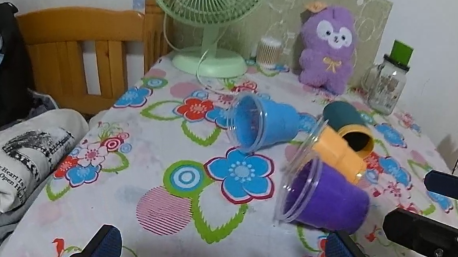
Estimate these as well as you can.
the blue cup at (260, 122) width estimate: 2.6 in
the blue cup at (260, 122) real-world length: 3.8 in
proximity winner the blue cup at (260, 122) vs the purple cup at (317, 198): the purple cup
depth at the purple plush toy at (329, 36): 18.7 in
the purple plush toy at (329, 36) / the purple cup at (317, 198) distance: 17.5 in
